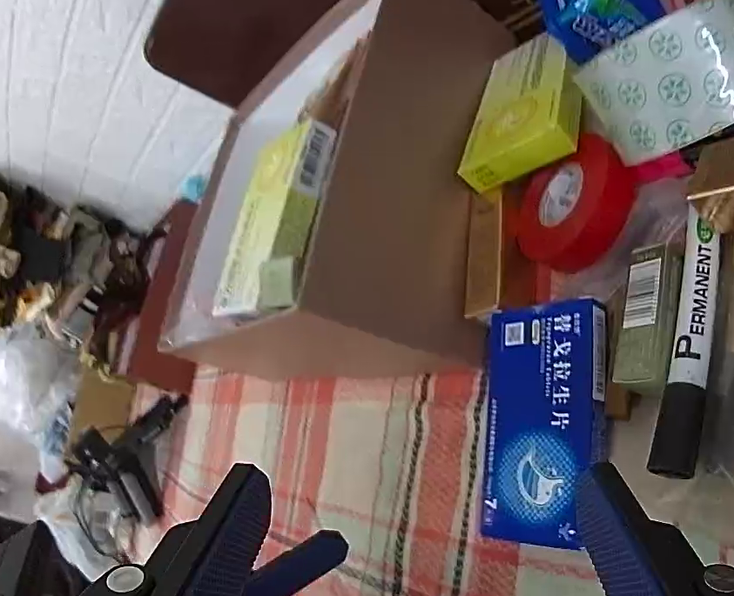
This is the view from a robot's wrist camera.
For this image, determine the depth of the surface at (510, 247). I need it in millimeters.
approx. 278 millimeters
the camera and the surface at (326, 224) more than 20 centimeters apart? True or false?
true
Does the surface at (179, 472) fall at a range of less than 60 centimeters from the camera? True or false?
false
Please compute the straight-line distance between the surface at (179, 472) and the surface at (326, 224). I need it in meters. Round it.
approx. 0.61 meters
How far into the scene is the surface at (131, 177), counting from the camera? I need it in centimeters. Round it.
approx. 79 centimeters
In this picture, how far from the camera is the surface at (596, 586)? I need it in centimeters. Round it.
approx. 18 centimeters
